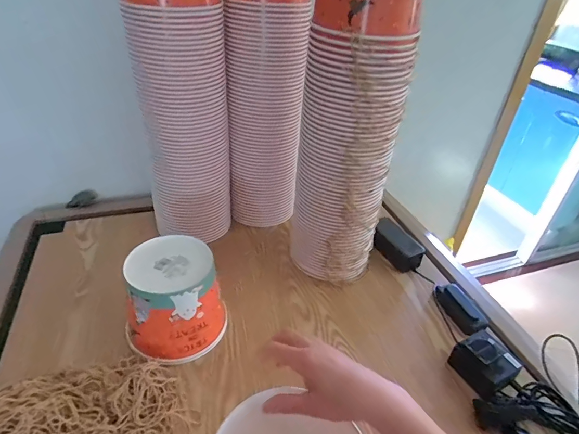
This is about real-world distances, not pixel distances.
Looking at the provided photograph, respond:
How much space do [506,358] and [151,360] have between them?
54.6 cm

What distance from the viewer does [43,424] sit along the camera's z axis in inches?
18.59

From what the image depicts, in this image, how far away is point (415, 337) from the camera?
694 mm

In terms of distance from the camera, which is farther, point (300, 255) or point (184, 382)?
point (300, 255)

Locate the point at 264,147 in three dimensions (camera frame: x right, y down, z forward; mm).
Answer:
(-54, -147, 807)

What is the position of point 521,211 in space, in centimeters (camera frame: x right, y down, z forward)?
(147.2, -3.8, 242.2)

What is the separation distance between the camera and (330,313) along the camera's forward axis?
0.712m

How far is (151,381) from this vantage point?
21.31 inches

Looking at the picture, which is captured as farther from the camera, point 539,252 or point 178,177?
point 539,252

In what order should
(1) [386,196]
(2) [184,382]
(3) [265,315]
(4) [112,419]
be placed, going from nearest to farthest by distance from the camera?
(4) [112,419] < (2) [184,382] < (3) [265,315] < (1) [386,196]

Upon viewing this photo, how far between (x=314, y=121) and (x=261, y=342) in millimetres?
382

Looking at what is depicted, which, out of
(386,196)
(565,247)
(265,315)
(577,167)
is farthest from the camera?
(565,247)

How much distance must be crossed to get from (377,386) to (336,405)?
0.145ft

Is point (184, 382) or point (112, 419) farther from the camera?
point (184, 382)

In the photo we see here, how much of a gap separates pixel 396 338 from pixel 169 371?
1.287ft

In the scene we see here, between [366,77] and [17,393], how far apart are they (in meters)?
0.625

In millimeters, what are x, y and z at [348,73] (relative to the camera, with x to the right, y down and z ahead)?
(83, -200, 532)

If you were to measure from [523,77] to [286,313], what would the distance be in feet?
3.879

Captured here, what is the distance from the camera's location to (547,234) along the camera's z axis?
2211 millimetres

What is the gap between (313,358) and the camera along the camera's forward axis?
0.381 meters

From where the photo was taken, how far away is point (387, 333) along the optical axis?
701 millimetres

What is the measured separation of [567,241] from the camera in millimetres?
2252

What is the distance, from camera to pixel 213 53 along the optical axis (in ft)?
2.173
